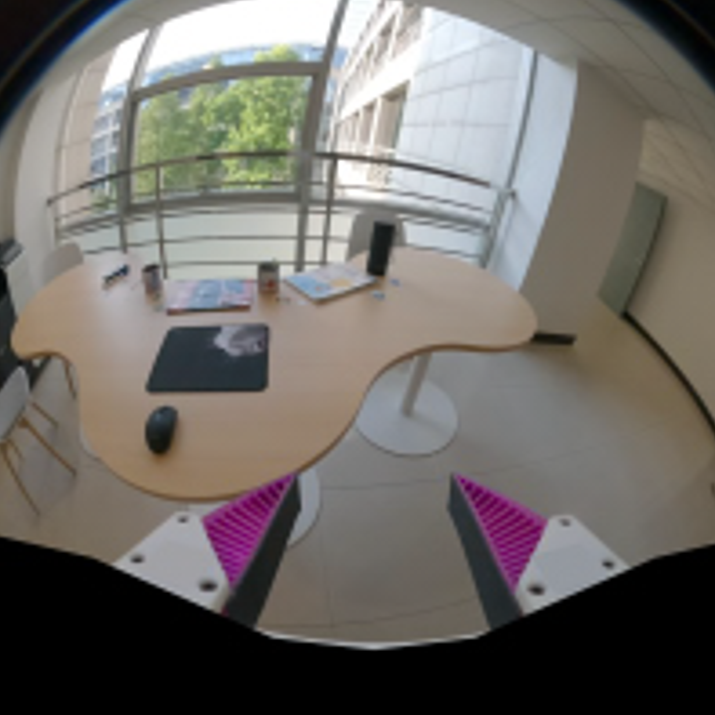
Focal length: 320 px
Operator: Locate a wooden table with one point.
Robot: (350, 332)
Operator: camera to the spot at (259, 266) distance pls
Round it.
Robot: roughly 0.9 m
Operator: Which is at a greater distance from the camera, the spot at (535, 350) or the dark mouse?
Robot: the spot at (535, 350)
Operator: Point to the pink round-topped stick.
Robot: not in the image
